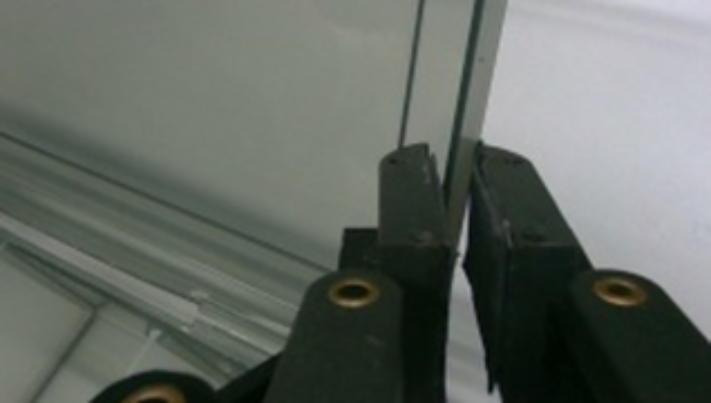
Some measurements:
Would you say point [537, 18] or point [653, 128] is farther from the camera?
point [537, 18]
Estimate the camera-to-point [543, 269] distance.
about 7.4 centimetres
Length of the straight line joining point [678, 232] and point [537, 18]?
about 8.8 centimetres
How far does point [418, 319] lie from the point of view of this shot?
about 7.8 centimetres
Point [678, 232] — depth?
about 15.7 centimetres
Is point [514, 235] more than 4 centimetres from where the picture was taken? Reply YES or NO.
YES
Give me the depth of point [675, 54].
about 18.4 centimetres
